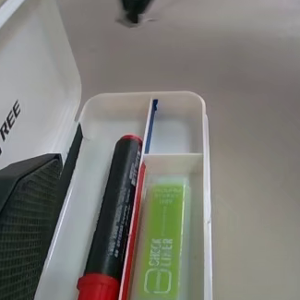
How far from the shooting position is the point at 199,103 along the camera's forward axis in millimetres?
229

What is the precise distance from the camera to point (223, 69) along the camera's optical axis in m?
0.27

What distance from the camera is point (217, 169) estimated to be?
0.673 feet

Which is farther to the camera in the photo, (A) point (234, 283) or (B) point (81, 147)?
(B) point (81, 147)

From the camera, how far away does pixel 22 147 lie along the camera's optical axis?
6.92 inches

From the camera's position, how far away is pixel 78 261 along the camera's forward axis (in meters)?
0.18

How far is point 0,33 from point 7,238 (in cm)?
11.3

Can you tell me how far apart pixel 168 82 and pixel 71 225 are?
0.13 meters

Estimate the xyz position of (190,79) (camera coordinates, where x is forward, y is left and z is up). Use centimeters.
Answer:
(26.3, -2.9, 5.1)

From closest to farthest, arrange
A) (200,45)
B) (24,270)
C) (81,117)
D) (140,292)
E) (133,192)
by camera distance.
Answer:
(24,270) < (140,292) < (133,192) < (81,117) < (200,45)

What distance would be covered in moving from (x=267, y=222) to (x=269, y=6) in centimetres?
23.8

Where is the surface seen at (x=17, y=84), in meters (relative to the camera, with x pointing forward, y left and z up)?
(0.171, 0.062, 0.031)

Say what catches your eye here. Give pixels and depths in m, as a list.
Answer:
- red marker [110, 235]: 0.164 m

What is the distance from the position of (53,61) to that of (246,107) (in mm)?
124

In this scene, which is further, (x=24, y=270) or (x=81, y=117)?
(x=81, y=117)

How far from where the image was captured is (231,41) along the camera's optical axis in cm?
29.8

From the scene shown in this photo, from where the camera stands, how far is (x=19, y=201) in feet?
0.24

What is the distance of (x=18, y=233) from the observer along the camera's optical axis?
7.3cm
